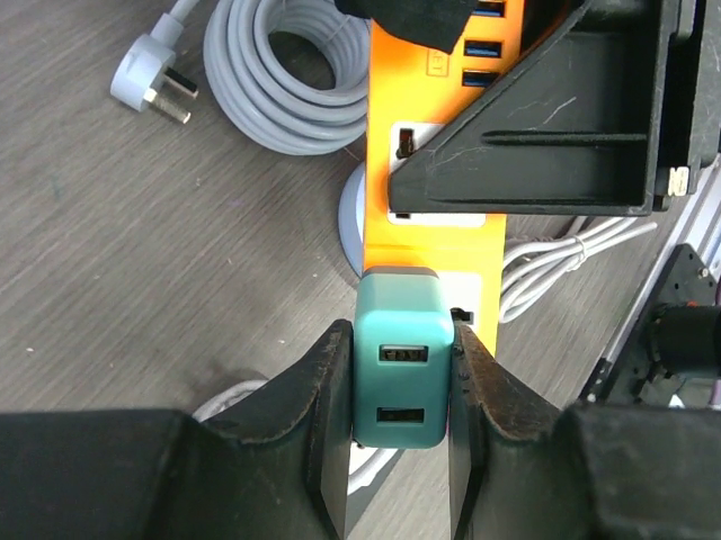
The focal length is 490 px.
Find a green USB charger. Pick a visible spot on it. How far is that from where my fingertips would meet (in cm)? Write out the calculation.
Where the fingertips would meet: at (396, 331), depth ~ 14.9 cm
Green USB charger: at (402, 314), depth ~ 12.1 cm
Forward = object depth - fingertip depth = 12.1 - 14.9 = -2.8 cm
Right of the fingertips ~ 0.2 cm
Down from the fingertips ~ -0.8 cm
Straight-line distance = sqrt(forward**2 + right**2 + down**2) = sqrt((-2.8)**2 + 0.2**2 + (-0.8)**2) = 2.9 cm
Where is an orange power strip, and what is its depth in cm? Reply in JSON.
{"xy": [429, 83], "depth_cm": 15.3}
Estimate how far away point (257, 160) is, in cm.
29.2
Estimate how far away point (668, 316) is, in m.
0.426
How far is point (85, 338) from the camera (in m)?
0.242
